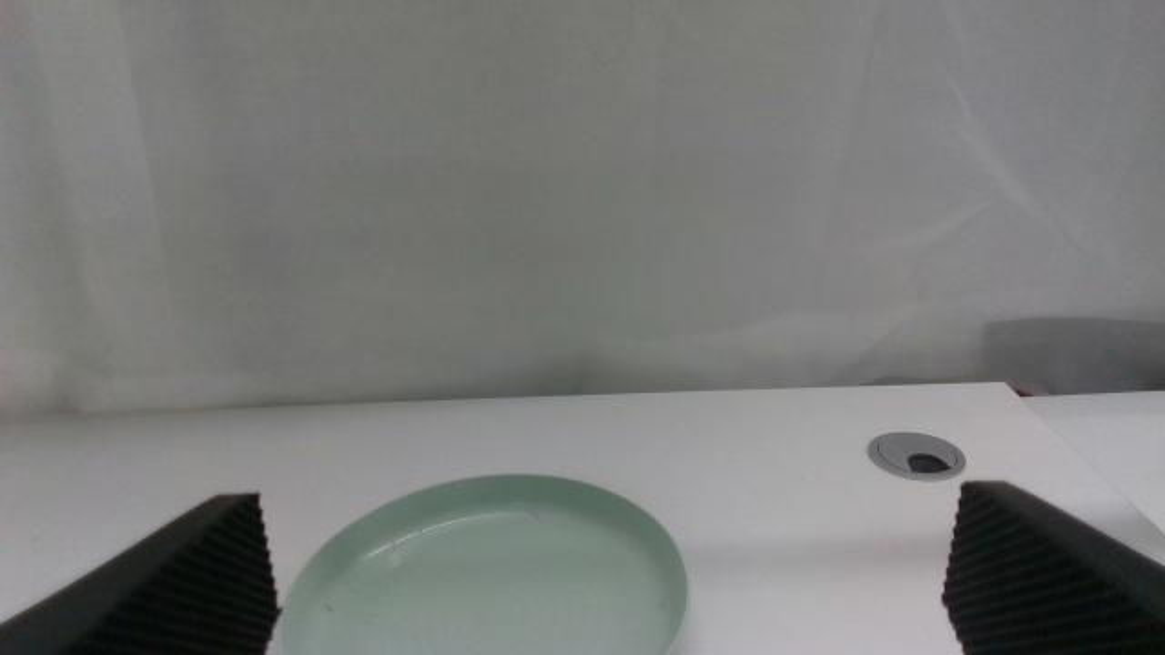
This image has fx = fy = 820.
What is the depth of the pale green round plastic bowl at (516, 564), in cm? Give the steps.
Actual span ~ 18.4 cm
Edges: (308, 564), (681, 564)
Span in the image = 681 - 308 = 373 px
Distance from the camera = focal length * actual span / span in the image = 820 * 18.4 / 373 = 40.5 cm
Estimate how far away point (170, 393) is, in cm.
60.9
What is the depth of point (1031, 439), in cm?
53.5
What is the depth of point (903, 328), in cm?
63.4
